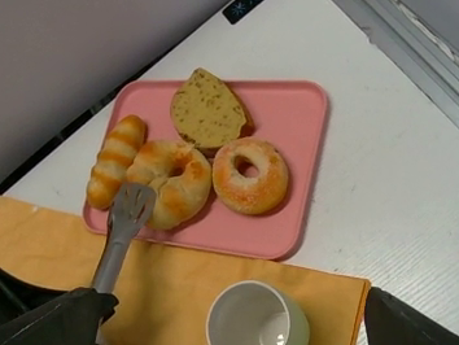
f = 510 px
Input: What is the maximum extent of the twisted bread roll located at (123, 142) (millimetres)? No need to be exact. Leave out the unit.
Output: 131
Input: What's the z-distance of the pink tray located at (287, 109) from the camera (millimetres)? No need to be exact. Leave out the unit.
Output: 610
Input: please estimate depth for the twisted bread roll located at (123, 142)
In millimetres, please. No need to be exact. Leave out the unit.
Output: 651
